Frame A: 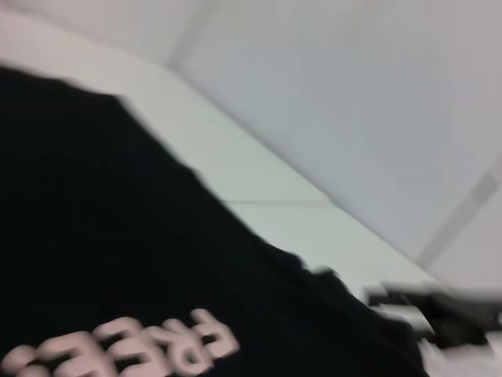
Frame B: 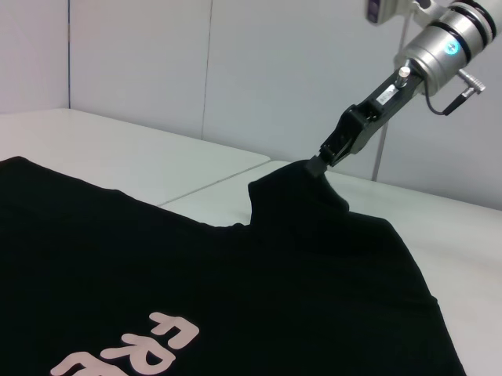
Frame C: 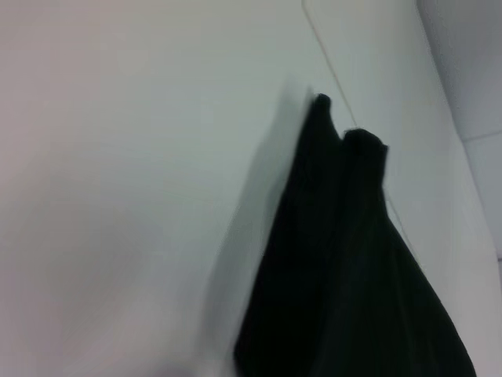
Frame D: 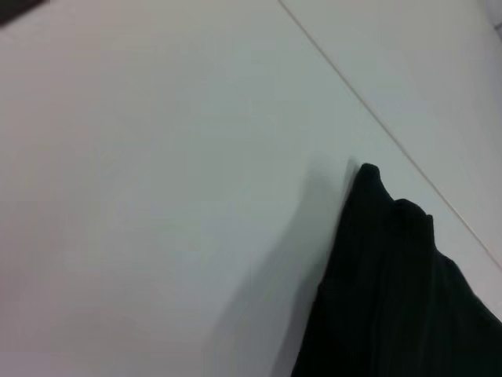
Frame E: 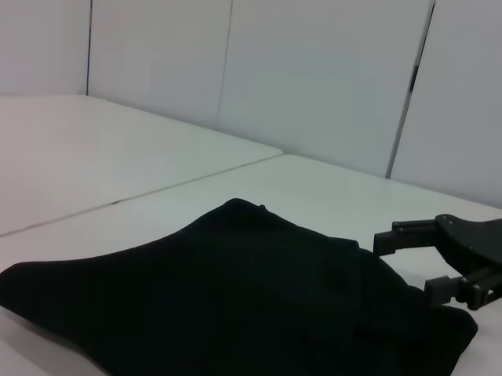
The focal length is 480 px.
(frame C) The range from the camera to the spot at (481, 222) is 1068 millimetres.
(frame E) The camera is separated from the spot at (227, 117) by 986 millimetres.
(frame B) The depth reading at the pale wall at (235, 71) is 930 millimetres.
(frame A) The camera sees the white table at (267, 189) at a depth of 768 millimetres.
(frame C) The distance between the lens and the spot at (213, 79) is 244 millimetres.
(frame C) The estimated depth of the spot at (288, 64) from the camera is 333 millimetres.
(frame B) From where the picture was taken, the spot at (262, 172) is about 838 millimetres away.
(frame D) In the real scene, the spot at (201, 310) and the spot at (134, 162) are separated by 67 millimetres, point to point.
